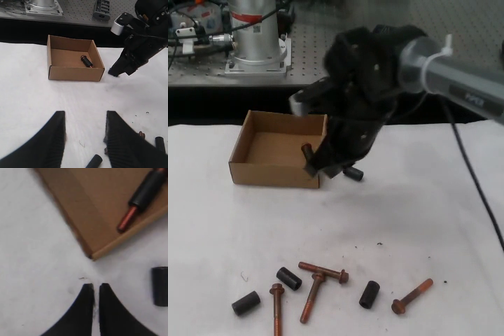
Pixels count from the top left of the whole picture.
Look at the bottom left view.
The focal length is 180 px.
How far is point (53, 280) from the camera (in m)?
0.181
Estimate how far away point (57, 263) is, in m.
0.182
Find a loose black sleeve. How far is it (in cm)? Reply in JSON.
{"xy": [162, 286], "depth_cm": 16.4}
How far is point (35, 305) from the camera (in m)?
0.181
